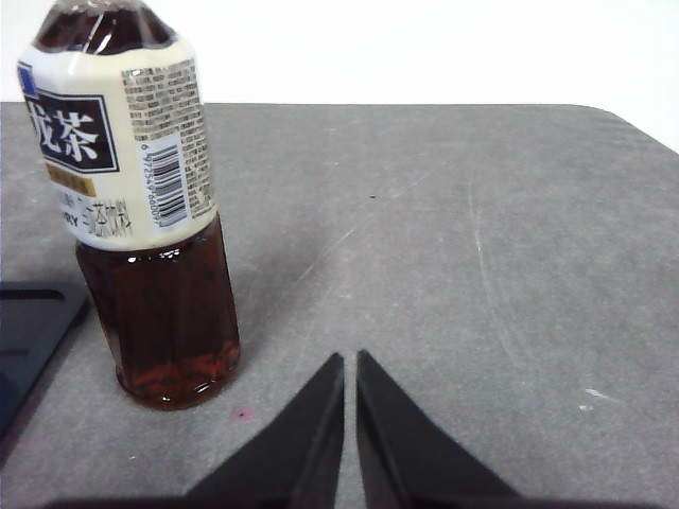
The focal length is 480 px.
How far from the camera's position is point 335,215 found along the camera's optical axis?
16.49 inches

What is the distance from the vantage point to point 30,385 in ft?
0.816

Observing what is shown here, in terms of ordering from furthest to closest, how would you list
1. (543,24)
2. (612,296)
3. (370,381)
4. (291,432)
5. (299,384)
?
(543,24) > (612,296) > (299,384) > (370,381) > (291,432)

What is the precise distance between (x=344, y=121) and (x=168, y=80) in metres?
0.470

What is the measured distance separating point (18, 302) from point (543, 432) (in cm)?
32.1

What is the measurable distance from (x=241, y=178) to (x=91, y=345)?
234 millimetres

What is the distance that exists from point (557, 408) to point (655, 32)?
2.029 feet

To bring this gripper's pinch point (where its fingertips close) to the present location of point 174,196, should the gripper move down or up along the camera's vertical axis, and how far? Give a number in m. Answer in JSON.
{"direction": "up", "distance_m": 0.052}

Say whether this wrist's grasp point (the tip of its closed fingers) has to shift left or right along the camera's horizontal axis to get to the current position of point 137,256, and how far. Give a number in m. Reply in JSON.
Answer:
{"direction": "left", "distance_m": 0.086}

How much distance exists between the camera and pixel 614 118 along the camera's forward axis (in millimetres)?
669

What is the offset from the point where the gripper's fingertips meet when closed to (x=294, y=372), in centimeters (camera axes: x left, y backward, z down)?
(3.1, -14.7, 3.8)

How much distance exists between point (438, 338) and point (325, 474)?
0.707ft

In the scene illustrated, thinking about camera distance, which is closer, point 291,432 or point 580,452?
point 291,432

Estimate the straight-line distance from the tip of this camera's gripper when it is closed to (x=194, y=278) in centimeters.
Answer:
11.6

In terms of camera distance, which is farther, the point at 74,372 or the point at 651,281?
the point at 651,281

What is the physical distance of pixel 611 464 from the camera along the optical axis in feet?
0.751

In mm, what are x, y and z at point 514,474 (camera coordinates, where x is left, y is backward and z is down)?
(-77, -223, 103)

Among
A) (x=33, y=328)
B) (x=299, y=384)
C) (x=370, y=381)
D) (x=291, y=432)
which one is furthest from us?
(x=33, y=328)

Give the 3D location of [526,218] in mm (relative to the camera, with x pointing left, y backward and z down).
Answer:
(-158, -424, -30)

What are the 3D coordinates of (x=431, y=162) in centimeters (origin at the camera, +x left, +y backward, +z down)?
(-9.0, -51.9, -9.8)

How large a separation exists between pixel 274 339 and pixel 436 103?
0.510 m

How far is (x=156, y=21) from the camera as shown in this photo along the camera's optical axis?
172 mm

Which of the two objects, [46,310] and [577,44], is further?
[577,44]

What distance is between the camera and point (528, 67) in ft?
2.175

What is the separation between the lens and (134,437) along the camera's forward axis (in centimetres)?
23.3

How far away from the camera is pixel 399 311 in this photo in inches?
12.45

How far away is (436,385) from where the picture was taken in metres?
0.265
